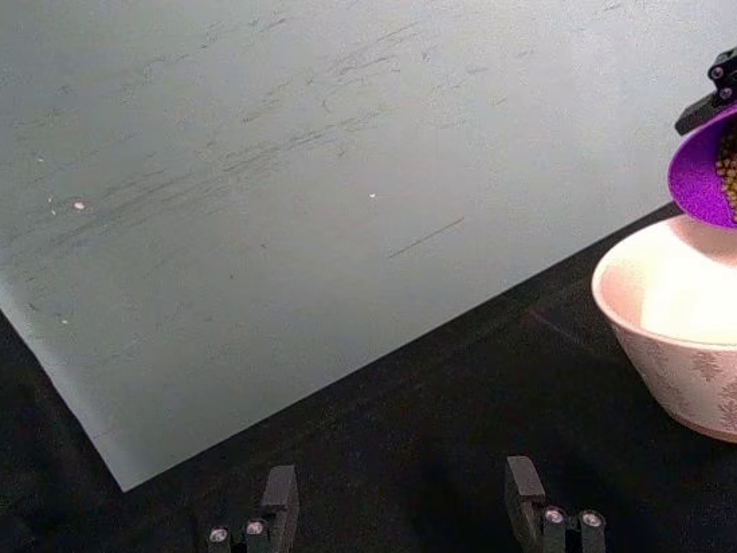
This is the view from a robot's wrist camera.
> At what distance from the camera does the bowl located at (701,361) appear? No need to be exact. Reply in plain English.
Measured from the camera, the bowl located at (701,361) is 22 cm away.
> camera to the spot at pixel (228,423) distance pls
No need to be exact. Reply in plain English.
The spot at pixel (228,423) appears at a camera distance of 73 cm.
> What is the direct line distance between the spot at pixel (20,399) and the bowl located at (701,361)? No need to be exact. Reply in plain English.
The segment joining the spot at pixel (20,399) and the bowl located at (701,361) has a length of 62 cm.
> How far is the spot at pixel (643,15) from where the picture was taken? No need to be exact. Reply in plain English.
From the lens, the spot at pixel (643,15) is about 75 cm away.
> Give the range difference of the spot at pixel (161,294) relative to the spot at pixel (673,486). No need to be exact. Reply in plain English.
In this image, the spot at pixel (161,294) is behind the spot at pixel (673,486) by roughly 42 cm.
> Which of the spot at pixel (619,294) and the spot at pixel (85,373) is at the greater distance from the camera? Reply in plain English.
When the spot at pixel (619,294) and the spot at pixel (85,373) are compared by camera distance, the farther is the spot at pixel (85,373).
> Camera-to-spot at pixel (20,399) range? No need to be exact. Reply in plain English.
The spot at pixel (20,399) lies at roughly 56 cm from the camera.
